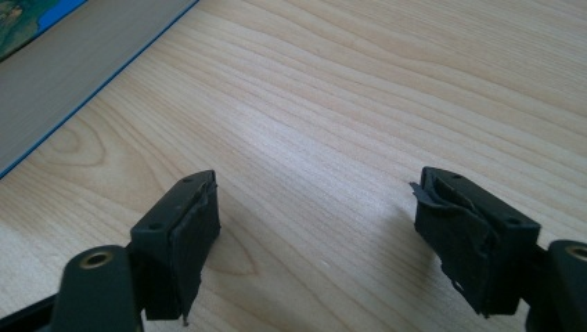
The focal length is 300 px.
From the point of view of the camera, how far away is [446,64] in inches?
5.73

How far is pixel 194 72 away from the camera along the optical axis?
0.143 metres

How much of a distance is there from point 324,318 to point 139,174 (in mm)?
85

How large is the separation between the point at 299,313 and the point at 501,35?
170 mm

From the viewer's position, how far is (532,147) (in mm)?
121

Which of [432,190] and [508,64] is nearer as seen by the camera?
[432,190]

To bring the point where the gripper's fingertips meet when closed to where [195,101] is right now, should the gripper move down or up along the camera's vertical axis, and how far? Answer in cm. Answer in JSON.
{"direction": "up", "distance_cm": 3.7}

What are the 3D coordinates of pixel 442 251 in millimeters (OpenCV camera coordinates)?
(40, 23, 80)

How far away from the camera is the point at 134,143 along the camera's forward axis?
0.403 feet

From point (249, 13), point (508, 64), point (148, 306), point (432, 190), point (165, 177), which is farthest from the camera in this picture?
point (249, 13)

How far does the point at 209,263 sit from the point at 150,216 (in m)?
0.039

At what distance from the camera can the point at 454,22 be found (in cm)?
16.1

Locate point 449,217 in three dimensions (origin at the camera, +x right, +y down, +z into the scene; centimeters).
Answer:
(4.0, 1.3, 7.6)

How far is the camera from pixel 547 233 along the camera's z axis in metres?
0.104

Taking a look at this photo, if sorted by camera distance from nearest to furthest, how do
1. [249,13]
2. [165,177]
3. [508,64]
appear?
[165,177], [508,64], [249,13]

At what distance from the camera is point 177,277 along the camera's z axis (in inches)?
2.46

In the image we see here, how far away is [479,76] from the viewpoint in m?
0.141

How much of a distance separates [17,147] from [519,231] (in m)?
0.164

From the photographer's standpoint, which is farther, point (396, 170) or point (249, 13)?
point (249, 13)

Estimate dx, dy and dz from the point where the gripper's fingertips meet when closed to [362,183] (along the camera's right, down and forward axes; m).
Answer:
(0.017, -0.002, 0.001)

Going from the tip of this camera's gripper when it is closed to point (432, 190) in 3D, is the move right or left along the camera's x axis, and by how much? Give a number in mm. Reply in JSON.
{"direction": "right", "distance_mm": 31}

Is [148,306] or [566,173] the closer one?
[148,306]

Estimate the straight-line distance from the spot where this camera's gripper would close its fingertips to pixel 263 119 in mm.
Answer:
39

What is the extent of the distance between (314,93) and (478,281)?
9.6cm

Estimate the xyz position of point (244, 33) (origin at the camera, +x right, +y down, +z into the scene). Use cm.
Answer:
(-2.5, -7.0, 15.7)

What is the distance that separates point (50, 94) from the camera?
0.118 m

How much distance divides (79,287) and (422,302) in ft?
0.297
